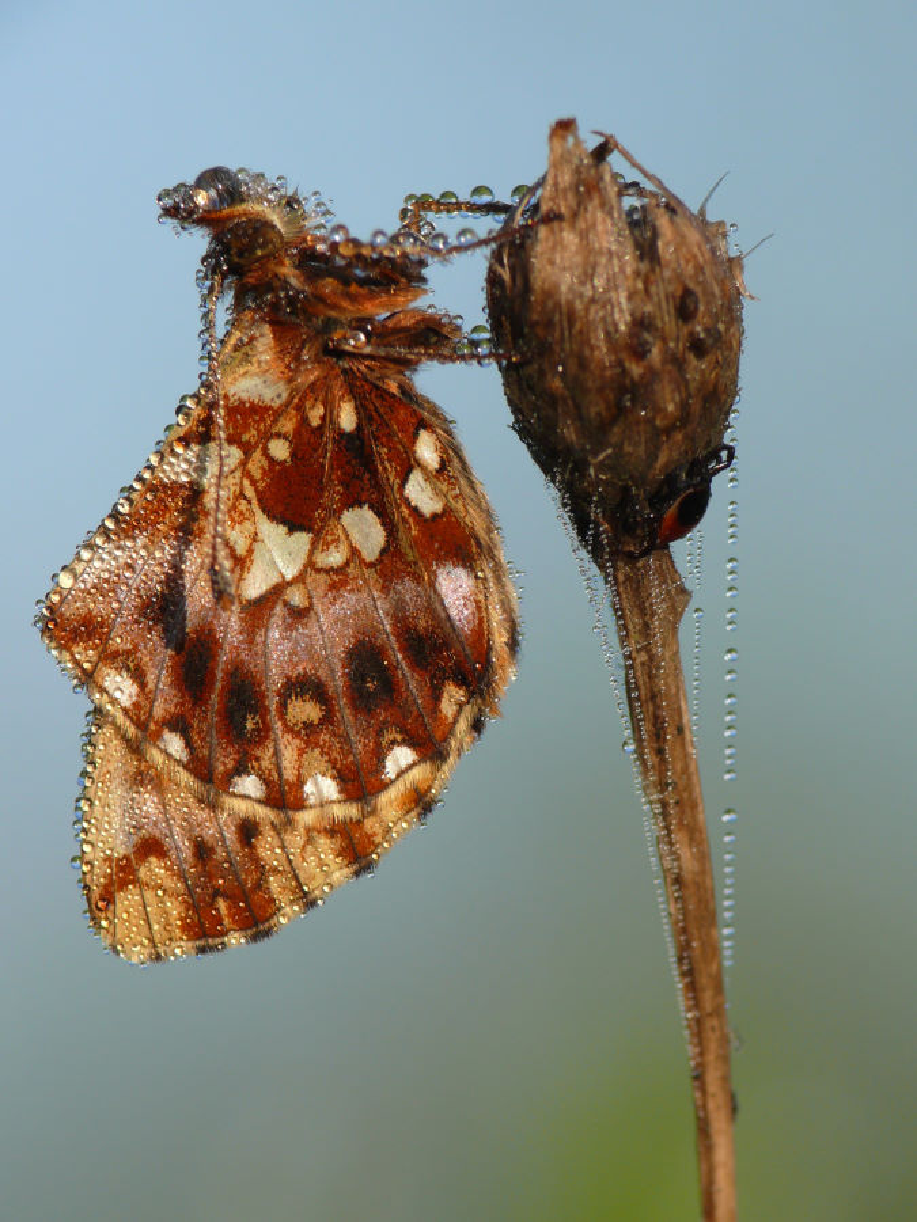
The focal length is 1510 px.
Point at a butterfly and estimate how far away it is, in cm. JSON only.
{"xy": [279, 591], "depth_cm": 5.5}
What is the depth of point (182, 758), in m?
0.055
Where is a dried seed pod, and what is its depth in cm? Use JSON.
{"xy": [618, 344], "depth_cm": 4.4}
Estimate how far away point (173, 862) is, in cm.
5.6
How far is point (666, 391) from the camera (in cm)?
4.4
